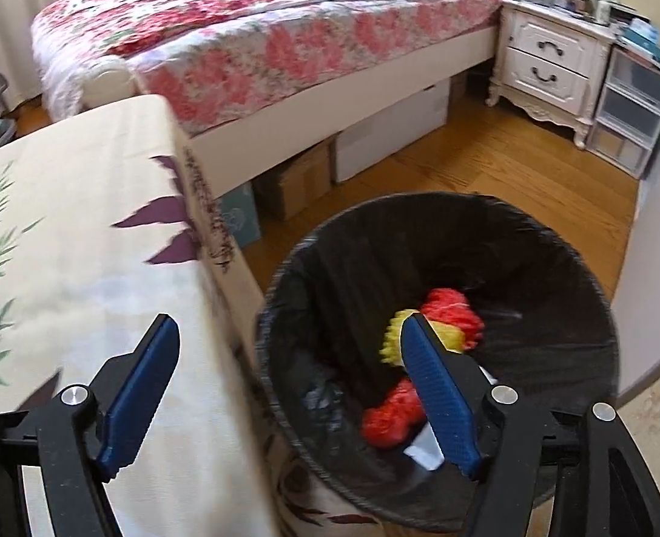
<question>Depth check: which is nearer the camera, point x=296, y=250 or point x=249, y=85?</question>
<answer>point x=296, y=250</answer>
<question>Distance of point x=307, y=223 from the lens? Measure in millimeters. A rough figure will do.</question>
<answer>1098</answer>
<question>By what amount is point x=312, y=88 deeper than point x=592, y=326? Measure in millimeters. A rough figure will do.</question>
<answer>580</answer>
